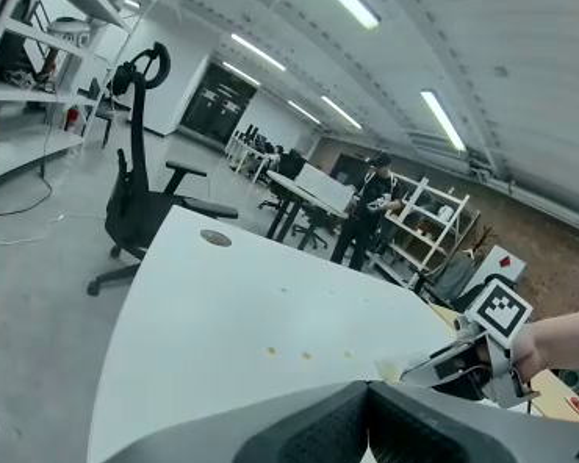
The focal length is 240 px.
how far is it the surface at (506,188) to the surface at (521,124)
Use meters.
Roughly 1.36 m.
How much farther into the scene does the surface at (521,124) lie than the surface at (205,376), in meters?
1.72 m.
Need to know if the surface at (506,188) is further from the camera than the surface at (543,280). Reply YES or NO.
YES
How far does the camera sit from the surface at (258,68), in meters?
5.61 m from the camera.
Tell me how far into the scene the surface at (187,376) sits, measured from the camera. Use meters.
Maybe 0.17 m.
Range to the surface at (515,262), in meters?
2.20 m or so.
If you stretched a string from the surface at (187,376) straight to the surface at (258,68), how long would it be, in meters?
approx 6.88 m
